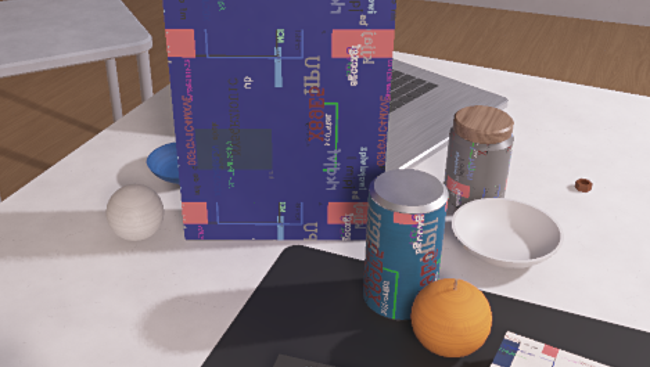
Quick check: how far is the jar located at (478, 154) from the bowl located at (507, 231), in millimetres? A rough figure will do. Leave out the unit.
85
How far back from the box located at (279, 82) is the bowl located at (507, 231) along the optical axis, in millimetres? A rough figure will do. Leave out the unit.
108
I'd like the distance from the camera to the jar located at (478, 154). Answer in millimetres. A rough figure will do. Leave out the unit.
798
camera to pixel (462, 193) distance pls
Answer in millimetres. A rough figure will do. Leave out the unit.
829
